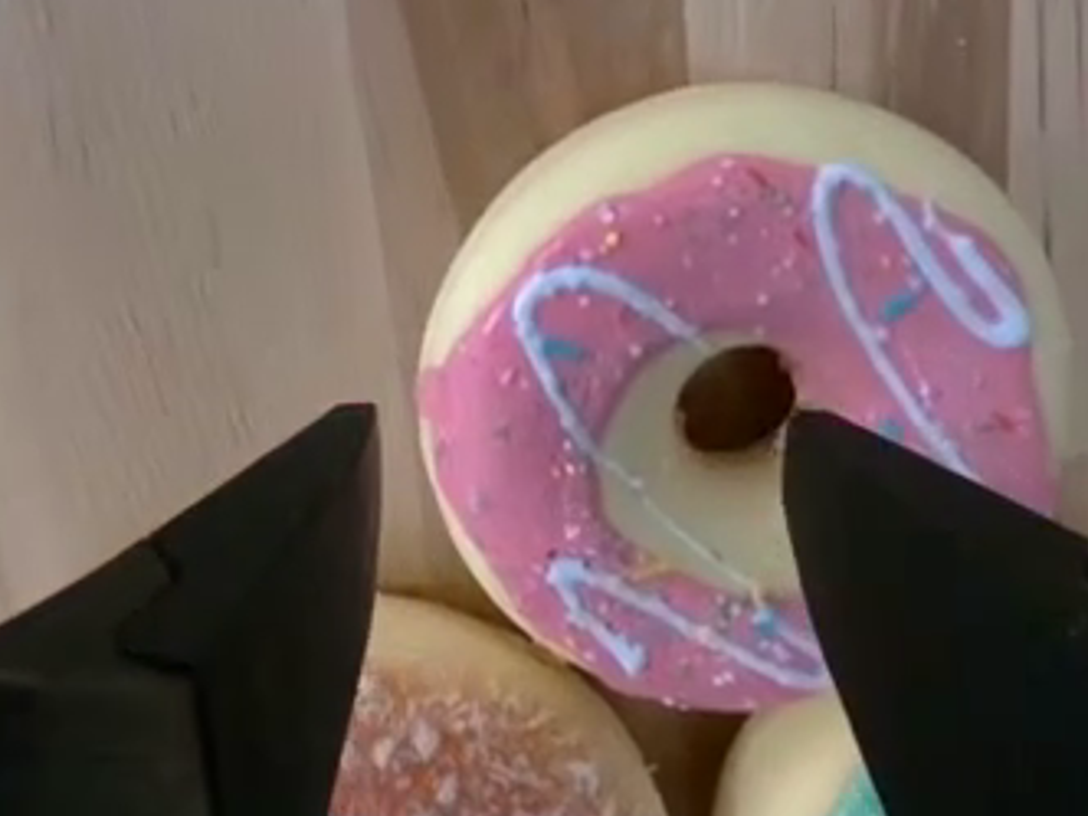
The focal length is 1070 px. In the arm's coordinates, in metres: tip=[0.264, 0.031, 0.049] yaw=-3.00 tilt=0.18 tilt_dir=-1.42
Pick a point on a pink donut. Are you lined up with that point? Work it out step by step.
Pink donut: at (752, 421)
Spot straight below the gripper: (578, 423)
Error right in the image ≈ 0.026 m
Error up in the image ≈ -0.007 m
Image right, in the arm's axes = (cos(yaw), sin(yaw)) = (cos(-3.00), sin(-3.00)) = (-0.990, -0.141)
Image up, in the arm's axes = (-sin(yaw), cos(yaw)) = (0.141, -0.990)
Move = error right × image right + error up × image up = 0.026 × (-0.990, -0.141) + (-0.007) × (0.141, -0.990) = (-0.027, 0.003) m
Target = tip + move = (0.264, 0.031) + (-0.027, 0.003) = (0.237, 0.034) m
Length of the move = √((-0.027)² + 0.003²) = 0.027 m
Lined up (within 0.02 m)? 0.027 ≥ 0.02, so no
